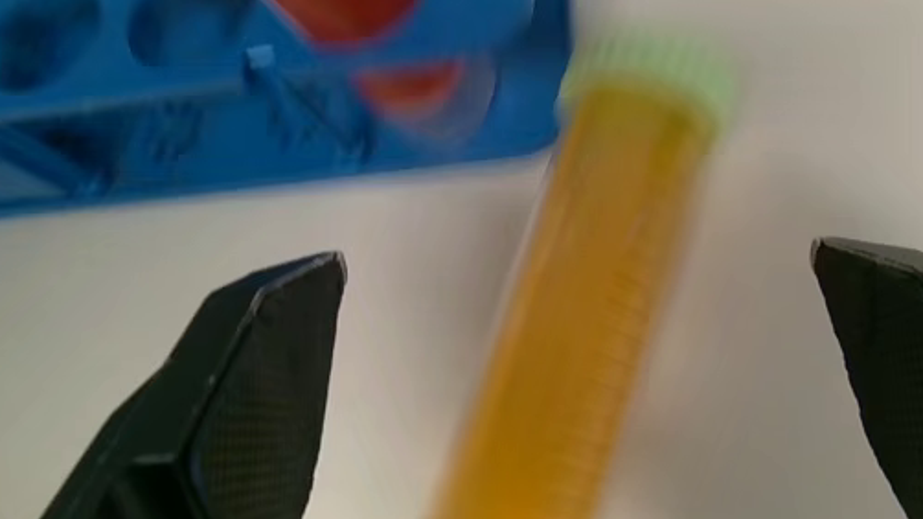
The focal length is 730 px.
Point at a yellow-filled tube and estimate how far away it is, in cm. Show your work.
Position in the image: (578, 300)
Opposite edges: (515, 284), (653, 328)
Span in pixels = √((653 − 515)² + (328 − 284)²) = 145 px
Real span ≈ 2.8 cm
Distance from the camera = focal length × real span ÷ span in pixels = 730 × 2.8 ÷ 145 = 14.1 cm
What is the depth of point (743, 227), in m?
0.155
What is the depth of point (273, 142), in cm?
18.7
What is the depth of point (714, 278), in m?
0.152
